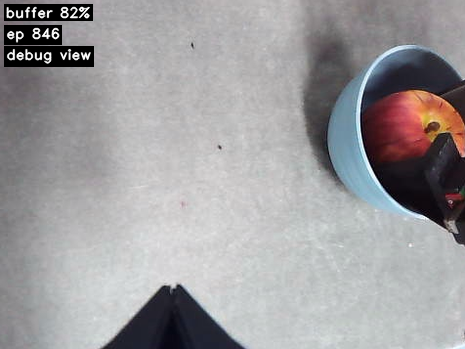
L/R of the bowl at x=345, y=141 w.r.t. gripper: right
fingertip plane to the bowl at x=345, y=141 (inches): 7.1
